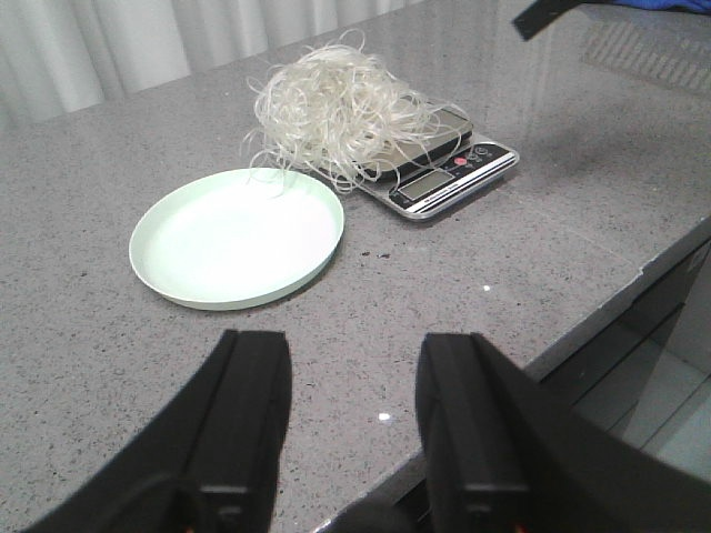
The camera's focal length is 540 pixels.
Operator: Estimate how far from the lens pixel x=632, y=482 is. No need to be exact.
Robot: 7 centimetres.
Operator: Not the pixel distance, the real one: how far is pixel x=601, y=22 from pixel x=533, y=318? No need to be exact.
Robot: 65 centimetres.
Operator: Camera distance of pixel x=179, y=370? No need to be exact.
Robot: 38 centimetres.
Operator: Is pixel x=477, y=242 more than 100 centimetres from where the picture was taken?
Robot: Nope.
